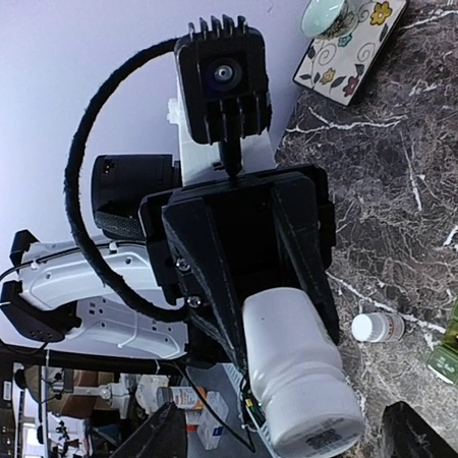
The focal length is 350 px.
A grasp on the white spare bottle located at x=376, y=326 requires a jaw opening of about 33 millimeters.
